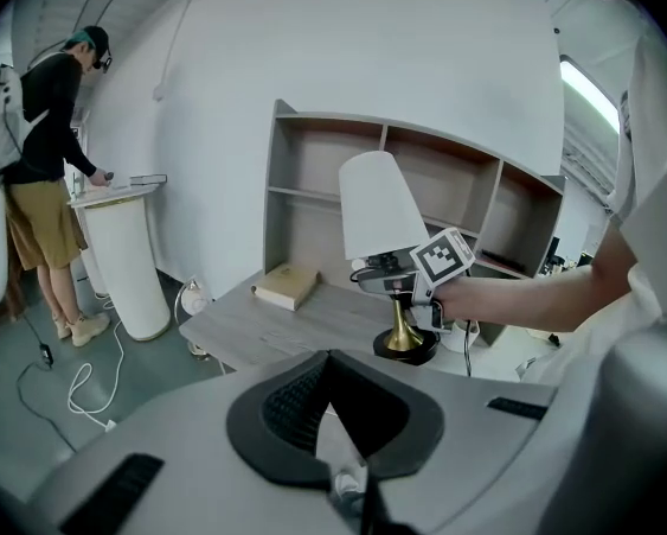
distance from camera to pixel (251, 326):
45.0 cm
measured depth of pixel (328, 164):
56.3 cm
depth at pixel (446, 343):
50.7 cm
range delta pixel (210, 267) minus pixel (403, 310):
54.0 cm
